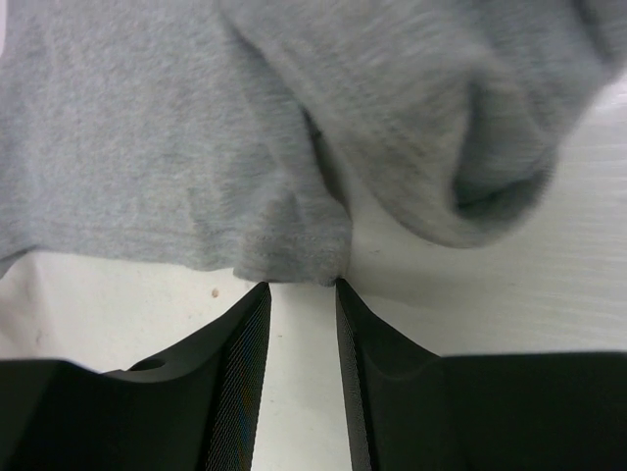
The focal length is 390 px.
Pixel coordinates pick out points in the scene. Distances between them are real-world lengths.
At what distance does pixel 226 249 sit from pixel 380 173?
0.342 ft

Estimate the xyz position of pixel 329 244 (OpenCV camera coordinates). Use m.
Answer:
(0.005, 0.002, 0.141)

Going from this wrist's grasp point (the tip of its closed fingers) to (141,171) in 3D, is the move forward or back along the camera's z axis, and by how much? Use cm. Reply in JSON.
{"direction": "forward", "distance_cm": 4.4}

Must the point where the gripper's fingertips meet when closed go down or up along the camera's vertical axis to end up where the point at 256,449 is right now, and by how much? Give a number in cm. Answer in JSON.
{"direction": "down", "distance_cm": 3.7}

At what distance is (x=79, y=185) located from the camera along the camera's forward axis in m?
0.229

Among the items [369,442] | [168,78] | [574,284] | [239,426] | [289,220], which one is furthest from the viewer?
[168,78]

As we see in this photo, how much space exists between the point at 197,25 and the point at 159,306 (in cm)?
15.0

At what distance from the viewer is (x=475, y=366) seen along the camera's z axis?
1.30 inches

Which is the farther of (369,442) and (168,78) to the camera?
(168,78)

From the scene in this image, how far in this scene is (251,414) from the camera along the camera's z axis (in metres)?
0.099

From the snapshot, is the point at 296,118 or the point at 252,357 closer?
the point at 252,357

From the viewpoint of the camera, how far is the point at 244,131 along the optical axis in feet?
0.492

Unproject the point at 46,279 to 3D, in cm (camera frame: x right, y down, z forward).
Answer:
(-21.3, 3.2, 30.2)

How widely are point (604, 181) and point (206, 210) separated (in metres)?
0.144

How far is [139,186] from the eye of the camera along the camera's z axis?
7.77 inches

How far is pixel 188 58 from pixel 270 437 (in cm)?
18.5

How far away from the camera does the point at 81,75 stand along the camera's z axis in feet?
0.669

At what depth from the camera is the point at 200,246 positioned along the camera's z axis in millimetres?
183

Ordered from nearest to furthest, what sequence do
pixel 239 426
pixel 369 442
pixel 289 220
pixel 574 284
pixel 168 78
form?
pixel 369 442 → pixel 239 426 → pixel 574 284 → pixel 289 220 → pixel 168 78

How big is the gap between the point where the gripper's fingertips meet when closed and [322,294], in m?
0.011

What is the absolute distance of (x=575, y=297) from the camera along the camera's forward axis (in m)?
0.108

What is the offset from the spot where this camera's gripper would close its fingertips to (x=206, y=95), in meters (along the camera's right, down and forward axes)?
(-0.040, -0.078, 0.008)

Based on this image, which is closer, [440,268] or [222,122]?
[440,268]

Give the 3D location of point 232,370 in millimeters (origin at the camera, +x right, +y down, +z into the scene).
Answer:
(-17, 28, 81)

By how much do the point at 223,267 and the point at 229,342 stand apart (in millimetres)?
97

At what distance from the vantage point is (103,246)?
0.233m

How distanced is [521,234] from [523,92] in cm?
4.7
